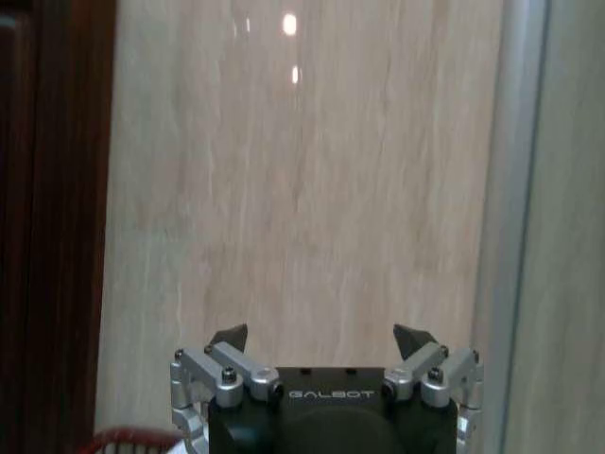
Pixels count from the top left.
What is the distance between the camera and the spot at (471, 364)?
149 millimetres
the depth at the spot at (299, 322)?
402 millimetres
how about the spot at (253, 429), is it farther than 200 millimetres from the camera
no
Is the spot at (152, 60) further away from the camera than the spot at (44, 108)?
no
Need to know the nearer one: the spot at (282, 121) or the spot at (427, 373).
the spot at (427, 373)
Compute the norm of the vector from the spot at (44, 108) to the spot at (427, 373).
617 millimetres
